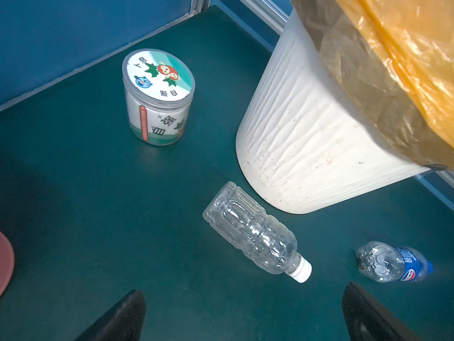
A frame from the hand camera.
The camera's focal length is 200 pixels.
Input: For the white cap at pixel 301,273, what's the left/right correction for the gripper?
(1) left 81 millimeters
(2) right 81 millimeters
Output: (2)
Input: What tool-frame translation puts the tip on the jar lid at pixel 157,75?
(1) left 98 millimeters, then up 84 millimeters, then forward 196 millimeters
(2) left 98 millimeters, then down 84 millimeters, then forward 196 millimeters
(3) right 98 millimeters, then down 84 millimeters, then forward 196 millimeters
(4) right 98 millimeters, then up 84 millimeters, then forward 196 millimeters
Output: (1)
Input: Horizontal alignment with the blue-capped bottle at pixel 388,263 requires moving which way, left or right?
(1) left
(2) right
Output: (2)
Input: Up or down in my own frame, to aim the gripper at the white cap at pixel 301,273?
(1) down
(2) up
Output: (1)
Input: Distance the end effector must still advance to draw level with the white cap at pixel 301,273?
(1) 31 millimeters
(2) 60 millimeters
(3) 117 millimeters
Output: (3)
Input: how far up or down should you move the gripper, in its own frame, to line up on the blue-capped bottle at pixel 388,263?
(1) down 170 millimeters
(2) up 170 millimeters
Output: (1)
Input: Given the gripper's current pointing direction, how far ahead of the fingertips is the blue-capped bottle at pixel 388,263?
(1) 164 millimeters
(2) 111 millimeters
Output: (1)
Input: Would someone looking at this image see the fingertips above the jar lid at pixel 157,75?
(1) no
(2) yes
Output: (1)
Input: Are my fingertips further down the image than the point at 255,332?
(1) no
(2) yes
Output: (1)
